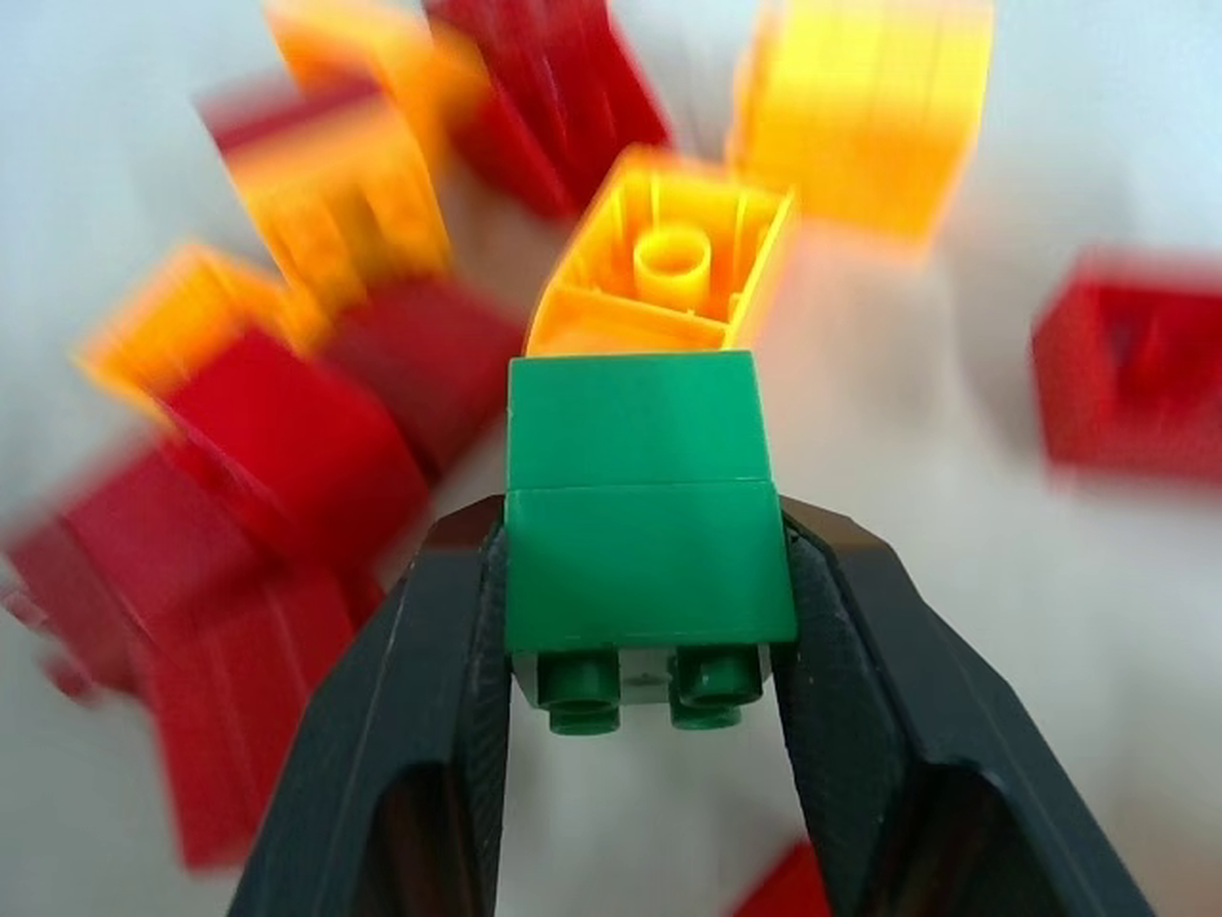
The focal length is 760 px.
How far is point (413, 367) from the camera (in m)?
0.135
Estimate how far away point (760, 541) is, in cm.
8.5
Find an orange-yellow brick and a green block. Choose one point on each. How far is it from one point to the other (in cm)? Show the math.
Orange-yellow brick: pixel (860, 96), depth ~ 13.9 cm
Green block: pixel (652, 419), depth ~ 9.4 cm
Offset in the image plane ~ 7.5 cm
Depth offset = 13.9 - 9.4 = 4.5 cm
Straight-line distance = sqrt(offset in the image plane**2 + depth offset**2) = sqrt(7.5**2 + 4.5**2) = 8.7 cm
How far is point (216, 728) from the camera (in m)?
0.103
